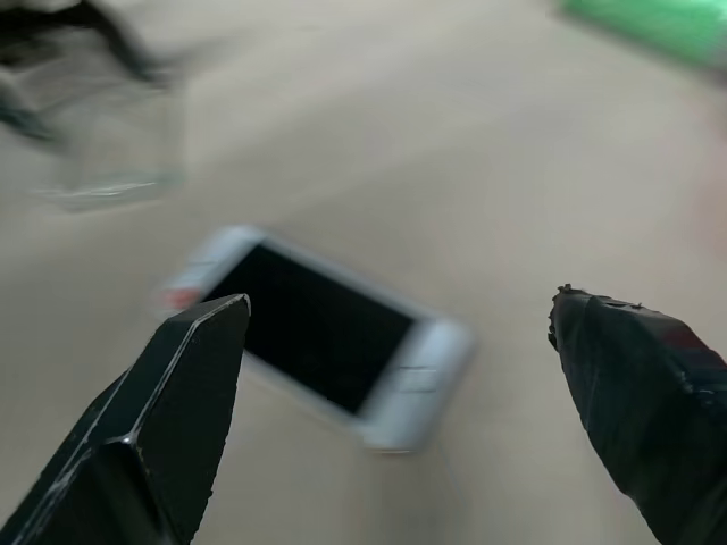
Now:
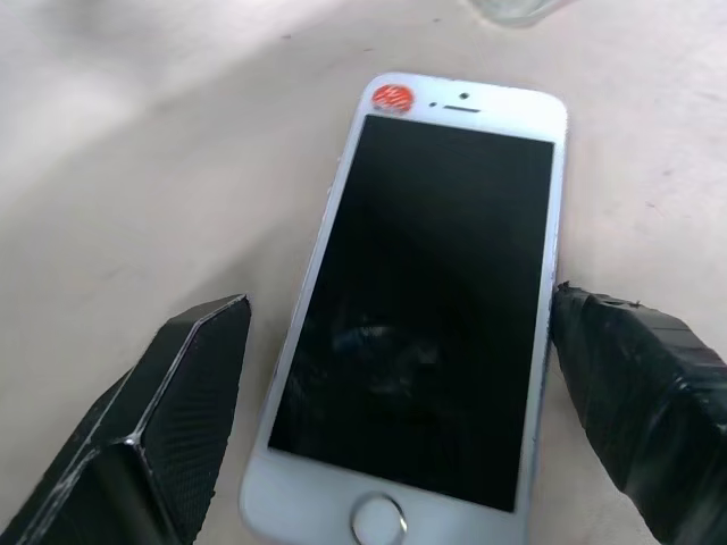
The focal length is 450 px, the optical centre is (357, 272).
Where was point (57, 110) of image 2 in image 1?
[31, 234]
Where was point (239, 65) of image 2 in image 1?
[146, 212]
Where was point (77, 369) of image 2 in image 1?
out of view
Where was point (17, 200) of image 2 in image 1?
out of view
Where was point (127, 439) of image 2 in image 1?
on the gripper
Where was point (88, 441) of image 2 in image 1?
on the gripper
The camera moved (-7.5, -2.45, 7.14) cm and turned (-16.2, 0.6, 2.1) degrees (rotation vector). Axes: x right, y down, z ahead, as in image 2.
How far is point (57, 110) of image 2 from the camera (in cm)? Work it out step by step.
Same point in image 1: (31, 234)
Lens distortion: small
Corrected for the turn = (31, 234) rotated by (16.2, -0.6, -2.1) degrees = (-1, 112)
Parallax in x = -1 - 57 = -58 px
Pixels from centre = -1 - 357 = -358 px
Depth = (focal length · move right - pixels from centre · move ahead) / parallax = (450 · (-7.5) - (-358) · 7.14) / (-58) = (-3375 - (-2556.12)) / (-58) = -818.88 / (-58) = 14.1 cm
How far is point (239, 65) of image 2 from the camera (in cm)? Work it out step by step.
Same point in image 1: (146, 212)
Lens distortion: small
Corrected for the turn = (146, 212) rotated by (16.2, -0.6, -2.1) degrees = (118, 82)
Parallax in x = 118 - 239 = -121 px
Pixels from centre = 118 - 357 = -239 px
Depth = (focal length · move right - pixels from centre · move ahead) / parallax = (450 · (-7.5) - (-239) · 7.14) / (-121) = (-3375 - (-1706.46)) / (-121) = -1668.54 / (-121) = 13.8 cm
